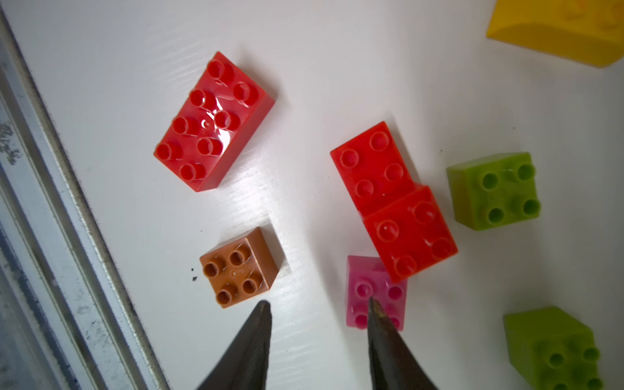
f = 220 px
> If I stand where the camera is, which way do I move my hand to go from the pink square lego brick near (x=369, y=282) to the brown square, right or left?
left
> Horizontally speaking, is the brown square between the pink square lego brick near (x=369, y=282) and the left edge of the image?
yes
